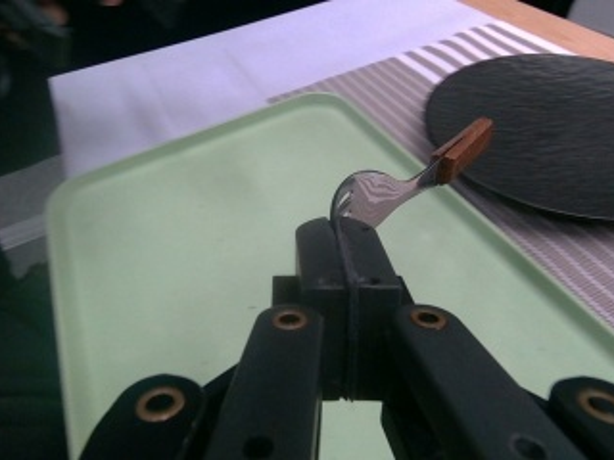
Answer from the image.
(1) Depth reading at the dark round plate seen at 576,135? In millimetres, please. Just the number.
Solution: 326
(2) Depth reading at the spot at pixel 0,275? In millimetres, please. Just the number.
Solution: 474
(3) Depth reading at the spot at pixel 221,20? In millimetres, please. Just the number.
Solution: 586
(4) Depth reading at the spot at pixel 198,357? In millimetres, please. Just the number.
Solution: 236
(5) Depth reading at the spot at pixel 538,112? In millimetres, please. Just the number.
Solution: 349
